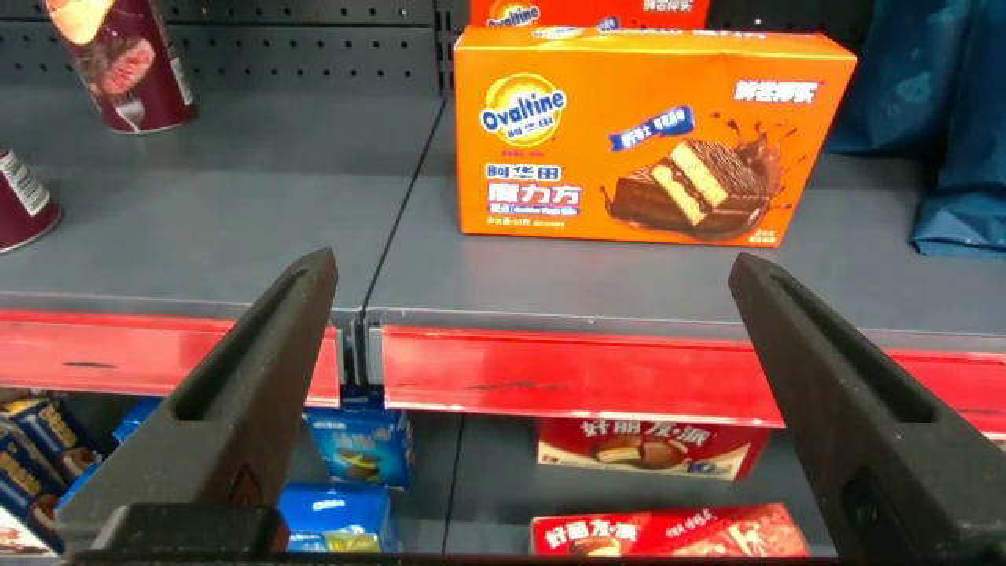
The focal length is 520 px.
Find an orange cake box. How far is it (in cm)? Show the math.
Pixel: (653, 134)
Edges: (458, 127), (820, 142)
Apparent size = sqrt((820 - 458)**2 + (142 - 127)**2) = 362 px
True size ~ 17.4 cm
Depth = focal length * true size / apparent size = 520 * 17.4 / 362 = 25.0 cm
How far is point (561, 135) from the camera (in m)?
0.252
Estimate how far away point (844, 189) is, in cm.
32.9
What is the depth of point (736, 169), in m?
0.253
